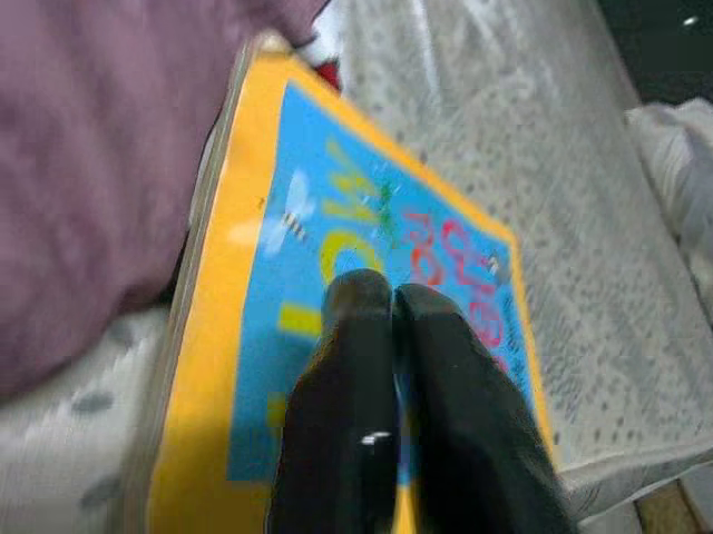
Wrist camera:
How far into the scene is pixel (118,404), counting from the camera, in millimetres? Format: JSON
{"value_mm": 104}
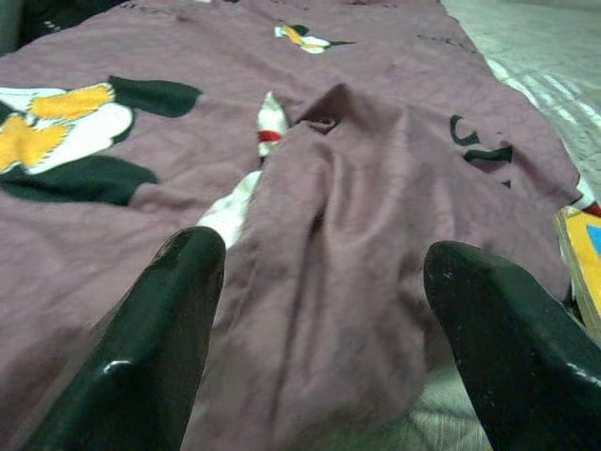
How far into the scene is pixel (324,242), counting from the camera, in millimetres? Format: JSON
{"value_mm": 158}
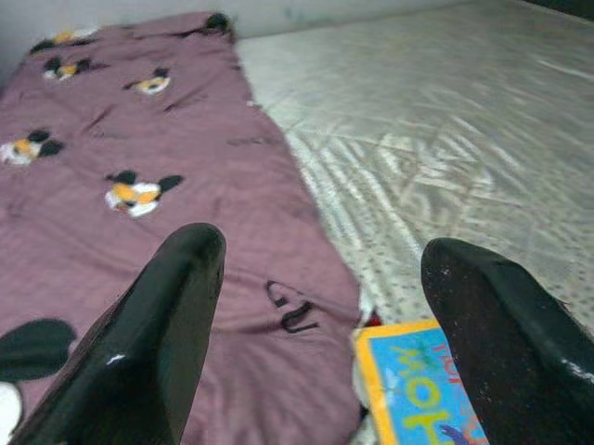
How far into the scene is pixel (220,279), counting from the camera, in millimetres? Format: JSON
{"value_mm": 106}
